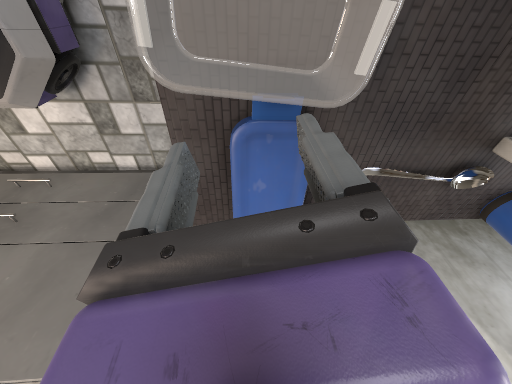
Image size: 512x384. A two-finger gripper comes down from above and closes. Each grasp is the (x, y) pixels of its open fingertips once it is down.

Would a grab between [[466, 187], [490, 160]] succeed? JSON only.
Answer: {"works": false, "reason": "off_balance"}

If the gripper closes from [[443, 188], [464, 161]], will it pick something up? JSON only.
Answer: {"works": true}

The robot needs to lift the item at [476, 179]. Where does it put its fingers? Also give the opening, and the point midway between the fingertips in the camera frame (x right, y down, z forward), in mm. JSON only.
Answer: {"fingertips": [[430, 180], [440, 165]], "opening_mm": 28, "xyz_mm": [251, -26, 298]}

